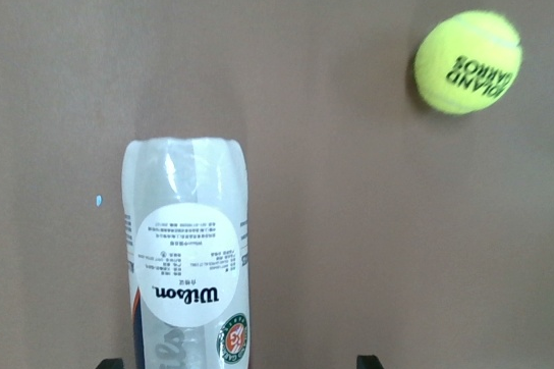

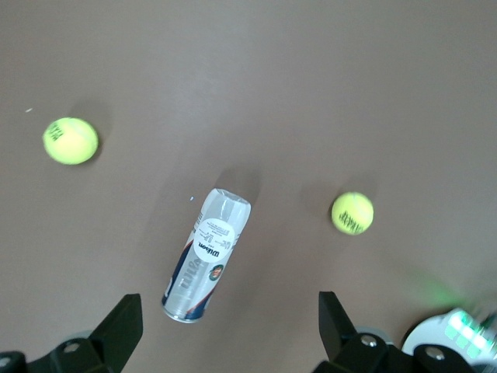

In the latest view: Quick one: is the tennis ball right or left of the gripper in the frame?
left
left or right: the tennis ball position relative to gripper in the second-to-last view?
right
